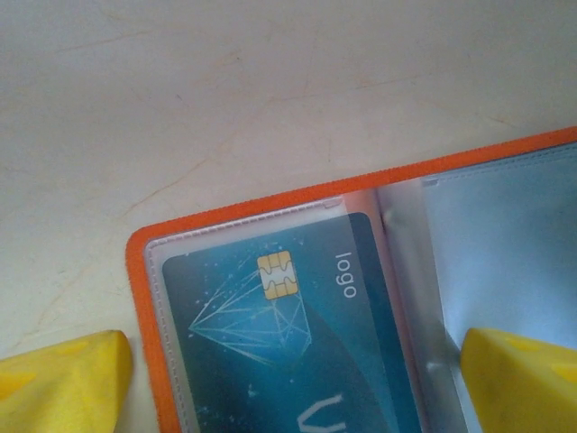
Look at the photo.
Operator: How distant is the teal credit card near (271,343) from the surface at (195,46)?
A: 9 centimeters
B: 5 centimeters
Robot: A: 9 centimeters
Operator: How distant is the surface at (359,377) from the surface at (442,355)?
A: 4 centimeters
B: 2 centimeters
Robot: B: 2 centimeters
Operator: How distant is the surface at (256,373) from the surface at (497,186)?
A: 4 centimeters
B: 9 centimeters
Robot: B: 9 centimeters
